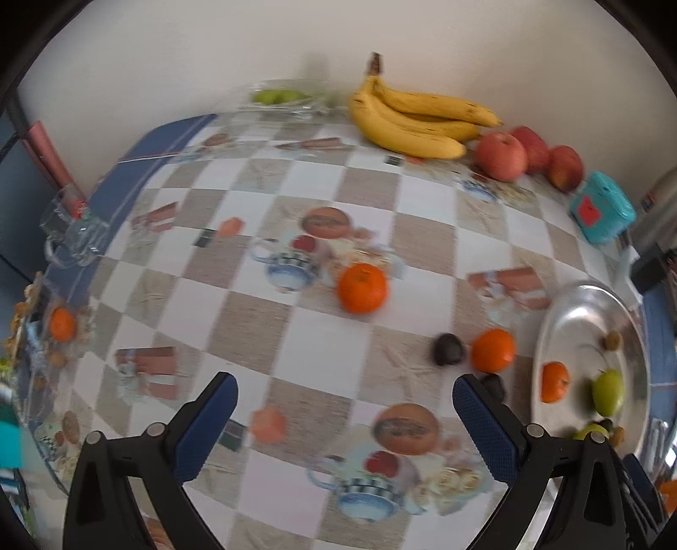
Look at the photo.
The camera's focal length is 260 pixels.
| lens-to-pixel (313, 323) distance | 0.210 m |
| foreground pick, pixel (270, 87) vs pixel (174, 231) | pixel (174, 231) |
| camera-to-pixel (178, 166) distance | 0.310 m |
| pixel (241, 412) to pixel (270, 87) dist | 0.506 m |
